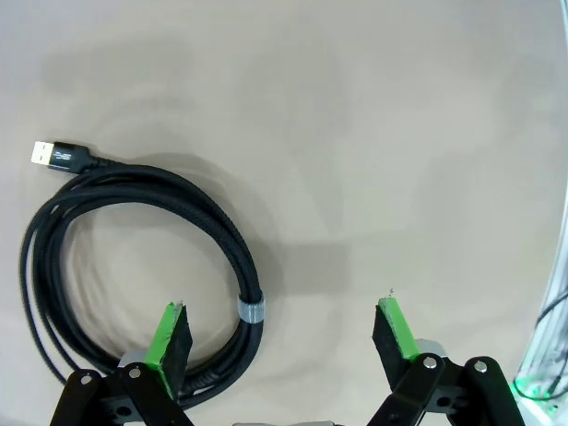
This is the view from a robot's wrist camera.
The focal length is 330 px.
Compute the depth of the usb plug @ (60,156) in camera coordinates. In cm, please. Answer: 14.1
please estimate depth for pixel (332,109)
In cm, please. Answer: 15.0
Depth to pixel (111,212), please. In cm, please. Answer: 15.6
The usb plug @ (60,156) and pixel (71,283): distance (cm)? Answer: 7.4
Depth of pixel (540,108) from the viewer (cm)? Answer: 15.5
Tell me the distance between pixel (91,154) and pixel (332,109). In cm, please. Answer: 12.0
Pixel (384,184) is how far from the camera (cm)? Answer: 16.1
